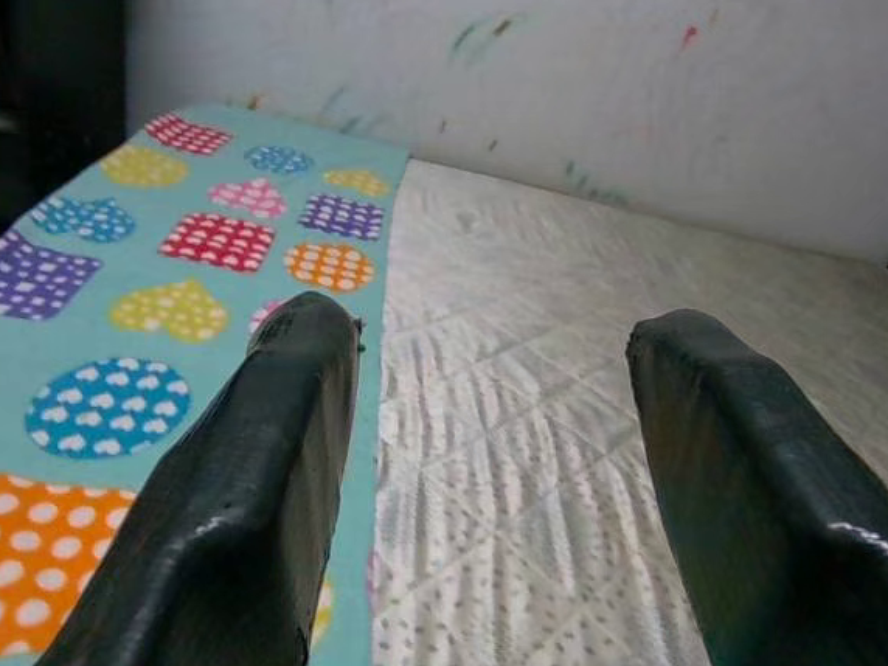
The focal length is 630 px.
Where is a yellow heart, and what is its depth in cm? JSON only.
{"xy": [182, 308], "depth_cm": 75.1}
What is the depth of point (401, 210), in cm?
114.1
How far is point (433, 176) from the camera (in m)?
1.342
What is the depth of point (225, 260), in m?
0.859
